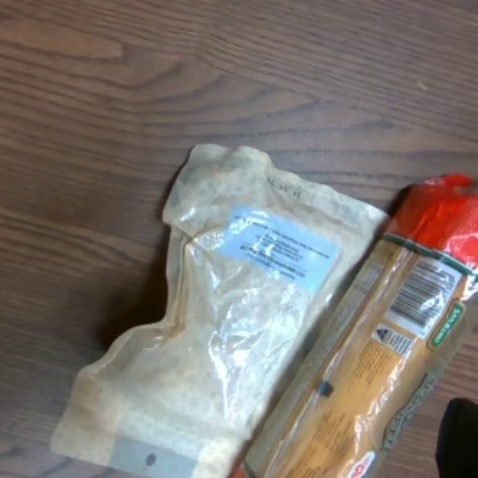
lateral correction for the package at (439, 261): right
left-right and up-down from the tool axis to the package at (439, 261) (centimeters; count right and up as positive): [15.0, -4.8]
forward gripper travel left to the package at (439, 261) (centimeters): 17.4
